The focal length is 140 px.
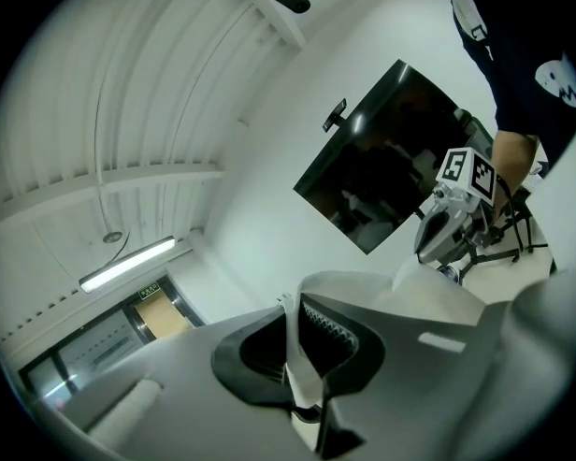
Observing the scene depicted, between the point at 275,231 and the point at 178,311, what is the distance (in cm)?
212.7

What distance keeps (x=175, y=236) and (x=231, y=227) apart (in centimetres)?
108.2

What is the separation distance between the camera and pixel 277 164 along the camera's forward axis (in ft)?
4.63

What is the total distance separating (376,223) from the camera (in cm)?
79.2

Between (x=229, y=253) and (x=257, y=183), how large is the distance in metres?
1.27

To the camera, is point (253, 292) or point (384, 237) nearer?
point (384, 237)

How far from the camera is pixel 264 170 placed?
149.8cm

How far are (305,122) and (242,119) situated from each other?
811mm

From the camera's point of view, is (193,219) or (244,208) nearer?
(244,208)

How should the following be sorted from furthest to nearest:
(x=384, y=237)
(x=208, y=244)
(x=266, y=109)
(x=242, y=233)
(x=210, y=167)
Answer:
(x=208, y=244)
(x=242, y=233)
(x=210, y=167)
(x=266, y=109)
(x=384, y=237)

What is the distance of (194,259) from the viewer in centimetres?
231.5

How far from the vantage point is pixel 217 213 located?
2042 mm

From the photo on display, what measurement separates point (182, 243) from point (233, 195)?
1459mm

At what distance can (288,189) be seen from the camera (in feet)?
4.75

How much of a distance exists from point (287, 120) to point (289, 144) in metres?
0.26

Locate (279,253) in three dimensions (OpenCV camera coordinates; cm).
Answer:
(-11.3, 29.6, 177.2)

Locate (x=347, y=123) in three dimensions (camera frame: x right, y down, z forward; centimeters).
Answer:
(32.3, -58.5, 62.3)

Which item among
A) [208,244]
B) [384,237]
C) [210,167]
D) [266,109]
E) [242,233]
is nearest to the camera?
[384,237]

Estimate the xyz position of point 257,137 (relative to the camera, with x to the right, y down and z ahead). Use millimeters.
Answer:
(-350, -1044, 1404)

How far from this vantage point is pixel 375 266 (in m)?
1.31

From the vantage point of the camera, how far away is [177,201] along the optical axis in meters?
1.60

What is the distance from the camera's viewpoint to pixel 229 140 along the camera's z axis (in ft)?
5.11

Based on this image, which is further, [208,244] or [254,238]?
[208,244]
